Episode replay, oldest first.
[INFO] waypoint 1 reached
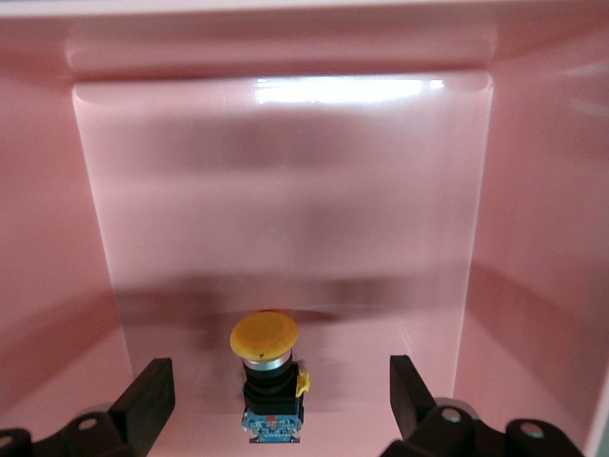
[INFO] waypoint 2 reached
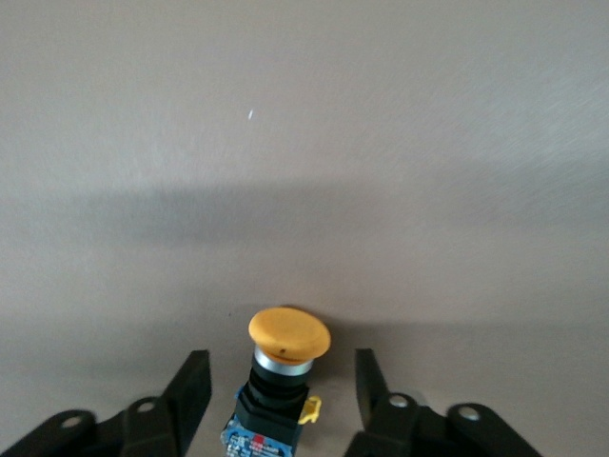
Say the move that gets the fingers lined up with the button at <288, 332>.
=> Right by 0.3 centimetres, then up by 1.2 centimetres
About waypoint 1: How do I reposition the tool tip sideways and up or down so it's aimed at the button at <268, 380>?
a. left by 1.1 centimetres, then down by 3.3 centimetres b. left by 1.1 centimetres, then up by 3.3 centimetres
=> a.
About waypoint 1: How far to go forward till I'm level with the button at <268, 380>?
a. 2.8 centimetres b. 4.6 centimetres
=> b.
